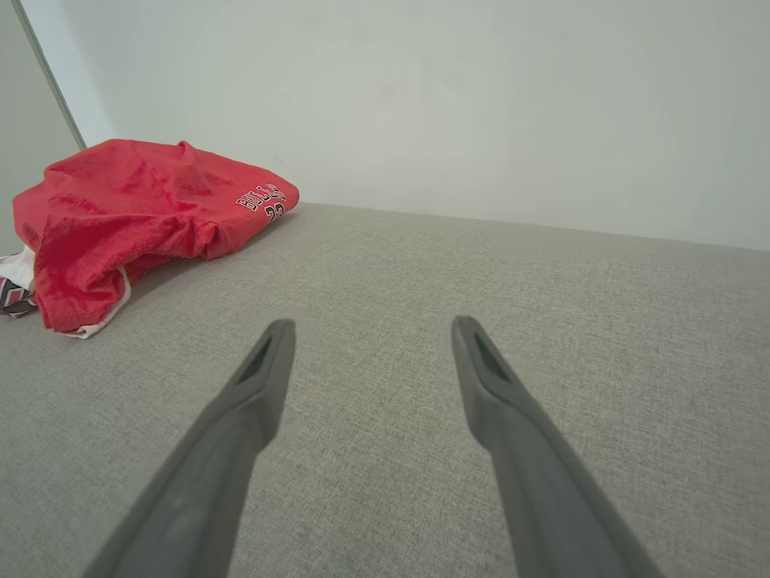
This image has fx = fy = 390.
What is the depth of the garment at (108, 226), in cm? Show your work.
Actual size ≈ 12.3 cm
Opposite edges: (68, 157), (139, 279)
Size in the image = √((139 − 68)² + (279 − 157)²) = 141 px
Distance from the camera = focal length × actual size ÷ size in the image = 390 × 12.3 ÷ 141 = 34.0 cm
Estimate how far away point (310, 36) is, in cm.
57.3
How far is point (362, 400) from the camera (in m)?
0.208
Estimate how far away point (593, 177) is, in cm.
48.8
